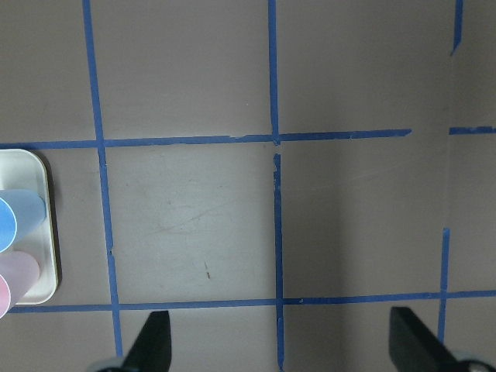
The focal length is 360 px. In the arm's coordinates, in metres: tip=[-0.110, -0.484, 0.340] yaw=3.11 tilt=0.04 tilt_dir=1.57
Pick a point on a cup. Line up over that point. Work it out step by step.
Cup: pixel (23, 212)
Spot straight below the gripper: (258, 191)
Gap right in the picture ≈ -0.304 m
Gap up in the picture ≈ -0.019 m
Picture right, in the arm's axes = (cos(yaw), sin(yaw)) = (cos(3.11), sin(3.11)) = (-1.000, 0.032)
Picture up, in the arm's axes = (-sin(yaw), cos(yaw)) = (-0.032, -1.000)
Move = gap right × picture right + gap up × picture up = -0.304 × (-1.000, 0.032) + (-0.019) × (-0.032, -1.000) = (0.305, 0.009) m
New position = tip + move = (-0.110, -0.484) + (0.305, 0.009) = (0.195, -0.475) m
Distance to move = √(0.305² + 0.009²) = 0.305 m
Already lined up (within 0.02 m)? 0.305 ≥ 0.02, so no
